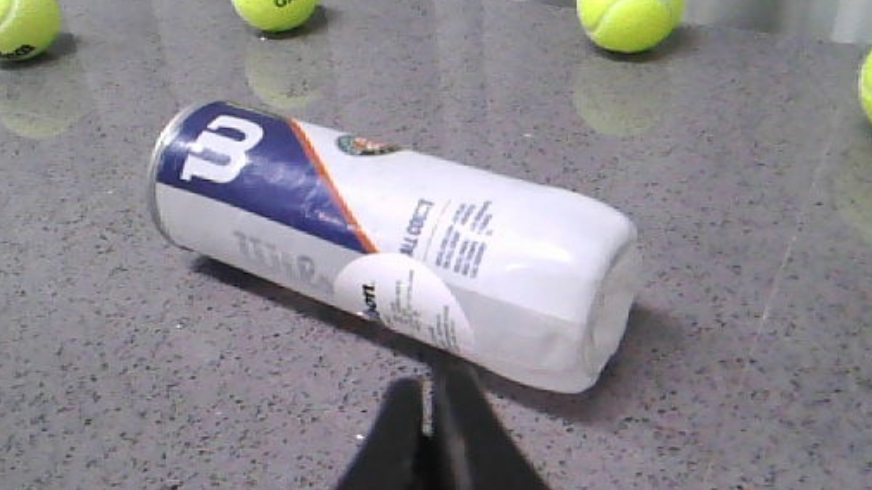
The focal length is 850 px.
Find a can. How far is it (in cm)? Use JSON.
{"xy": [505, 271], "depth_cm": 29.4}
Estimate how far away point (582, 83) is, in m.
0.558
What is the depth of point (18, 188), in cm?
48.4
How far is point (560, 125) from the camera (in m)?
0.513
